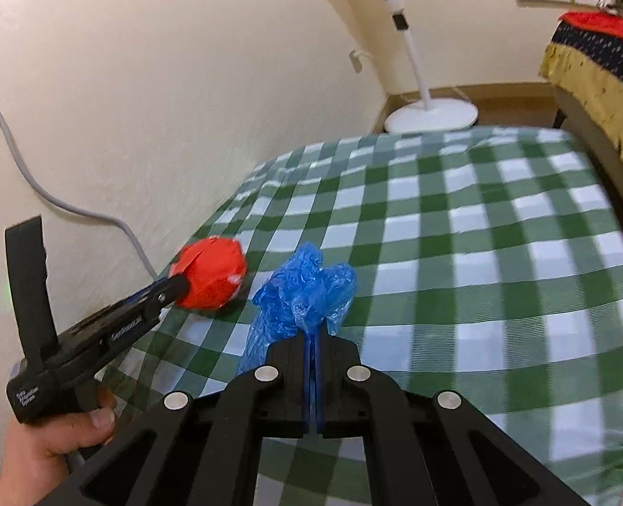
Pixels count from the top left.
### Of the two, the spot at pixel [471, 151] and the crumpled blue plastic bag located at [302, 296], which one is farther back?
spot at pixel [471, 151]

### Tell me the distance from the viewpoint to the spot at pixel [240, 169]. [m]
0.462

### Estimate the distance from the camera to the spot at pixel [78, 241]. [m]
0.243

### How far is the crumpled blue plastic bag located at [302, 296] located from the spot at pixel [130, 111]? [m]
0.337

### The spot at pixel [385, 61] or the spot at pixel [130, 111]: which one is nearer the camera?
spot at pixel [130, 111]

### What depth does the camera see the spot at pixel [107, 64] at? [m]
0.238

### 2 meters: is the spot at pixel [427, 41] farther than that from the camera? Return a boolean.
False

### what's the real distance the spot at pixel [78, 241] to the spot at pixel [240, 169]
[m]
0.288

